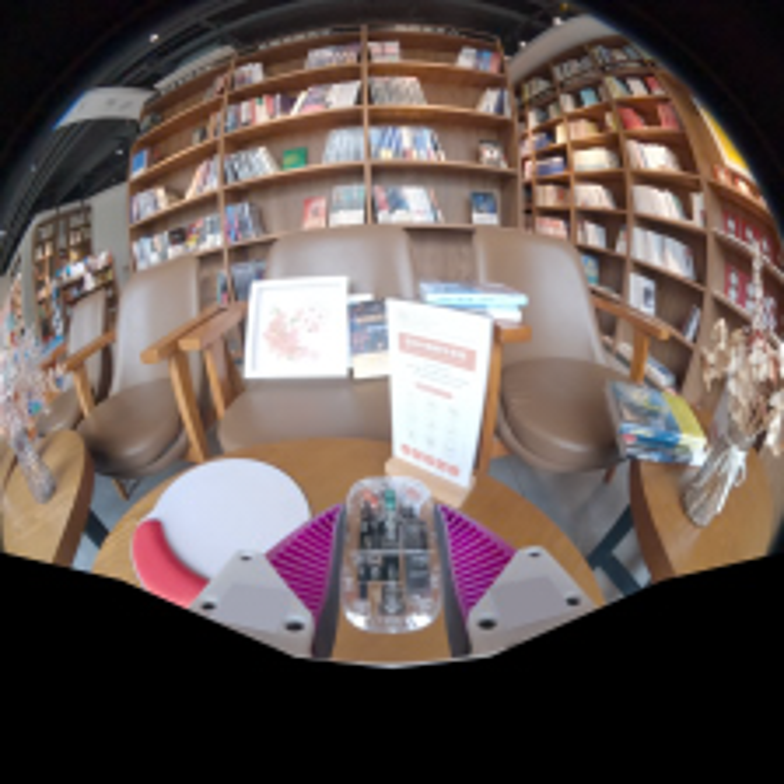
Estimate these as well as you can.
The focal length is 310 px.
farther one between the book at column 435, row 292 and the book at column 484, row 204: the book at column 484, row 204
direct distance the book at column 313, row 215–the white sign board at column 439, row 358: 1856 mm
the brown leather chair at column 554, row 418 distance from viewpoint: 638 mm
